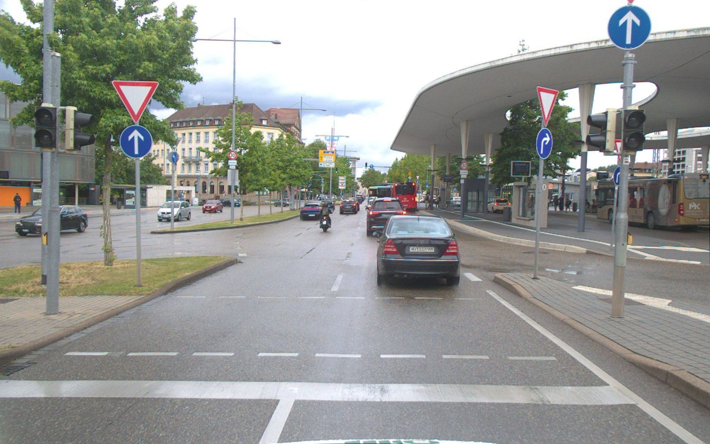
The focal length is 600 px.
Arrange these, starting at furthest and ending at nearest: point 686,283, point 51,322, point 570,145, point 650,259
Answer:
point 570,145 > point 650,259 > point 686,283 > point 51,322

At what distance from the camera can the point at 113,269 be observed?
13.1m

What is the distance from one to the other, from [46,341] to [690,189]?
108 ft

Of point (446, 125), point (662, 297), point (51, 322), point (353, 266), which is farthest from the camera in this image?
point (446, 125)

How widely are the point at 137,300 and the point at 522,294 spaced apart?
6.54 metres

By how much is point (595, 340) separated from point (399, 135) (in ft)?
195

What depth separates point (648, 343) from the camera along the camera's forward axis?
6.62m

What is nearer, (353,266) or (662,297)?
(662,297)

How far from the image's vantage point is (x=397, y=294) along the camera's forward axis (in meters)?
10.6

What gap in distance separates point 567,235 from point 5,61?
20238mm

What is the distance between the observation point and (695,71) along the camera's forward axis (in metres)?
26.7

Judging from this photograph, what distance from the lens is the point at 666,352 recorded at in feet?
20.1

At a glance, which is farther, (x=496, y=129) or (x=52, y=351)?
(x=496, y=129)

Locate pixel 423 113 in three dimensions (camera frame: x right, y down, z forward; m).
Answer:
(4.83, -7.66, 45.88)

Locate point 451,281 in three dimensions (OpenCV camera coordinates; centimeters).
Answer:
(183, 121, 1207)

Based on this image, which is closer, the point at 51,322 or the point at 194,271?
the point at 51,322

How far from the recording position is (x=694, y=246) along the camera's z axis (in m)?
20.9

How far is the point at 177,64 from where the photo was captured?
521 inches

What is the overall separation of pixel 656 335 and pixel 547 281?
459 cm

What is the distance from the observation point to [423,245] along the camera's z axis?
11.0 meters

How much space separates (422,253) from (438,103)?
29891mm

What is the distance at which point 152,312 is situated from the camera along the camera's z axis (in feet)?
29.1

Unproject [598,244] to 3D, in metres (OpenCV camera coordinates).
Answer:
(8.12, 0.83, 20.36)
